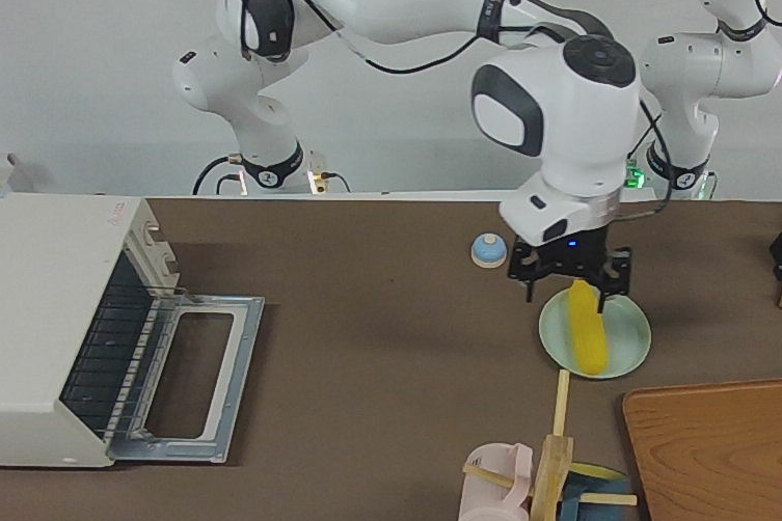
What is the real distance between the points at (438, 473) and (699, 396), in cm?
42.0
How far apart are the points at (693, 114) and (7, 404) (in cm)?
115.6
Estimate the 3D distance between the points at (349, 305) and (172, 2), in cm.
99.2
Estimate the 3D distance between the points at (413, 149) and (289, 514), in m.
1.300
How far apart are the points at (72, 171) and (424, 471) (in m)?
1.651
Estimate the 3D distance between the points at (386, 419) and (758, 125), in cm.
152.6
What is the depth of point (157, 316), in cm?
102.6
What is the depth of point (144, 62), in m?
1.637
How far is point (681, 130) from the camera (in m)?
1.220
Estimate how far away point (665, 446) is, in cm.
94.2
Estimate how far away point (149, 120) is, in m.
1.778
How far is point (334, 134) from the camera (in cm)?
185.3
